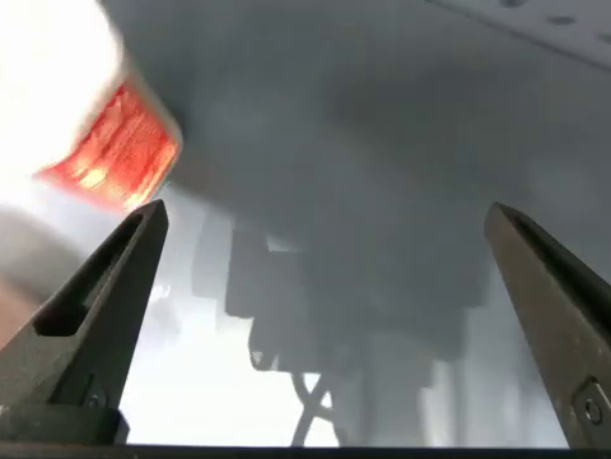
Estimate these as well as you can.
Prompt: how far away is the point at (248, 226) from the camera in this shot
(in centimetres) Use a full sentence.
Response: The camera sees the point at (248, 226) at a depth of 20.1 centimeters.

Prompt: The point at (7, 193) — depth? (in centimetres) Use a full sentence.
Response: The camera is separated from the point at (7, 193) by 21.3 centimeters.

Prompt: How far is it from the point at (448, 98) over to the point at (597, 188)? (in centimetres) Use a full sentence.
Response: The straight-line distance between the point at (448, 98) and the point at (597, 188) is 7.9 centimeters.

